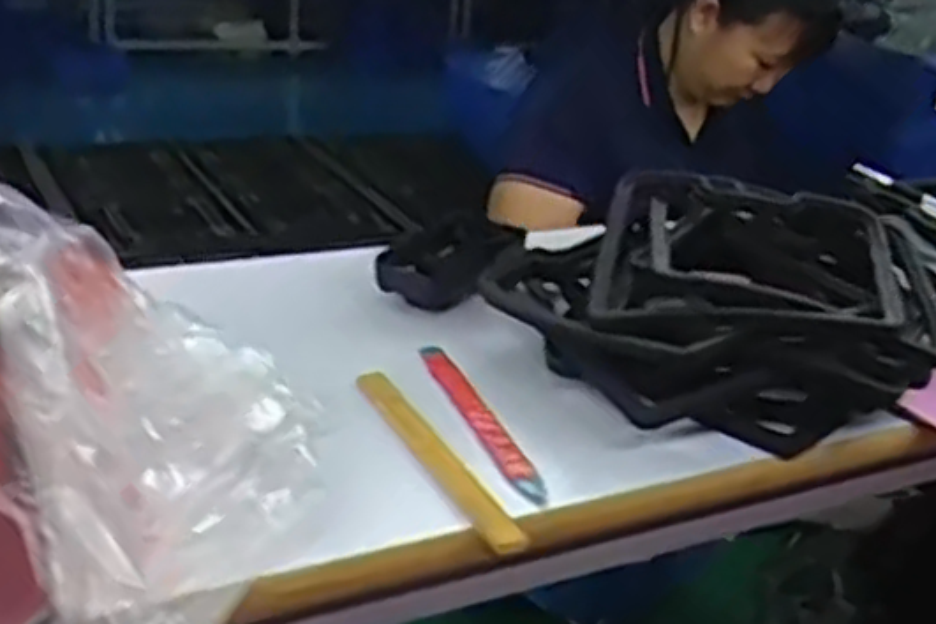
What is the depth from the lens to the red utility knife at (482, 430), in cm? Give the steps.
Edge pixels: (424, 347), (543, 504)
True span across the line of sight ~ 9.4 cm
Apparent span = sqrt((543 - 424)**2 + (504 - 347)**2) = 197 px
Focal length ~ 1140 px
Distance from the camera = focal length * true span / apparent span = 1140 * 9.4 / 197 = 54.4 cm
